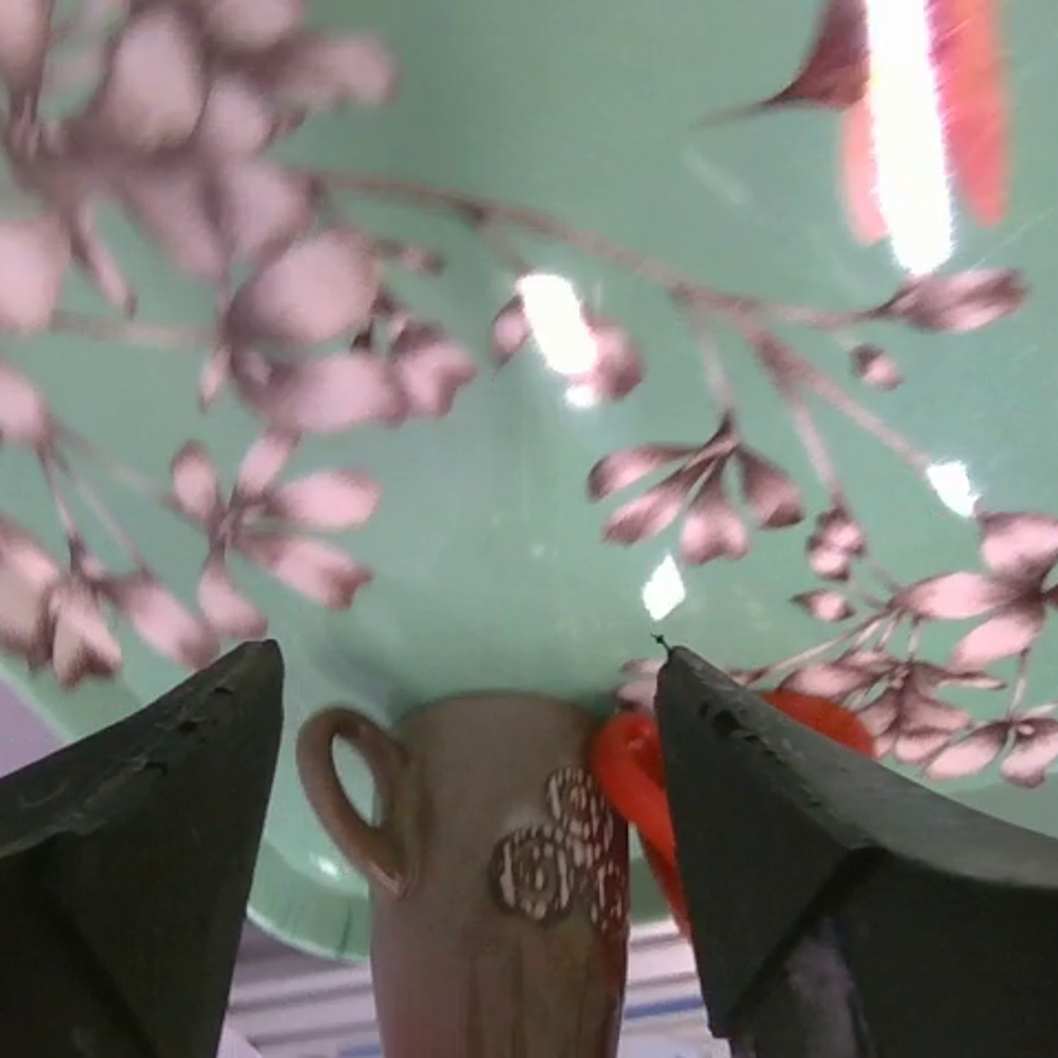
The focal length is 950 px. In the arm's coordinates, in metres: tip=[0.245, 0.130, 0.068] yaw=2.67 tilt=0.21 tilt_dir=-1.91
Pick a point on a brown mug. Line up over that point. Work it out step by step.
Brown mug: pixel (490, 854)
Where the gripper would land: (475, 469)
Offset right in the image ≈ 0.004 m
Offset up in the image ≈ -0.078 m
Image right, in the arm's axes = (cos(yaw), sin(yaw)) = (cos(2.67), sin(2.67)) = (-0.891, 0.454)
Image up, in the arm's axes = (-sin(yaw), cos(yaw)) = (-0.454, -0.891)
Move = offset right × image right + offset up × image up = 0.004 × (-0.891, 0.454) + (-0.078) × (-0.454, -0.891) = (0.032, 0.071) m
New position = tip + move = (0.245, 0.130) + (0.032, 0.071) = (0.277, 0.201) m
Length of the move = √(0.032² + 0.071²) = 0.078 m
Lined up already (within 0.02 m)? 0.078 ≥ 0.02, so no
